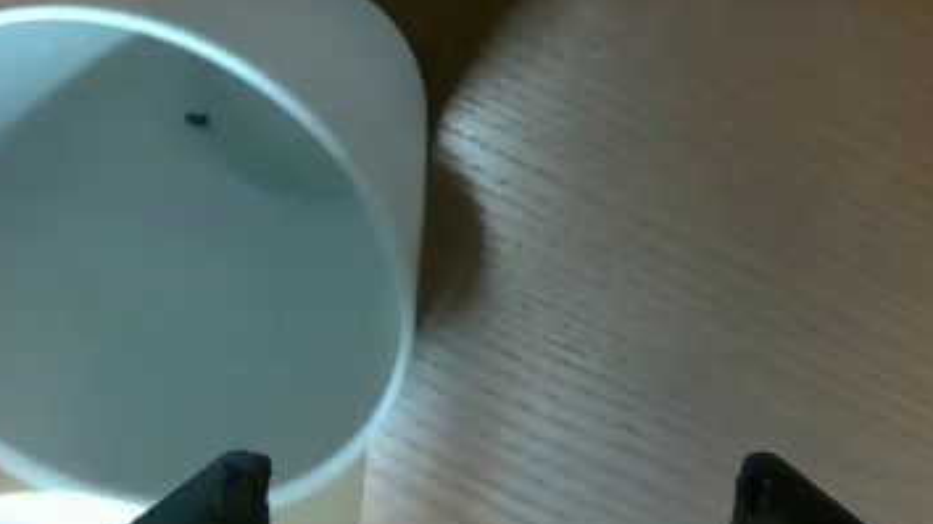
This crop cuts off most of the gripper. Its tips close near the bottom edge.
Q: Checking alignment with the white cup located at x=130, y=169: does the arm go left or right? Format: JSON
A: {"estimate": "left"}
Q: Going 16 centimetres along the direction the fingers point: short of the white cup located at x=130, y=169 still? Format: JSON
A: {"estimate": false}
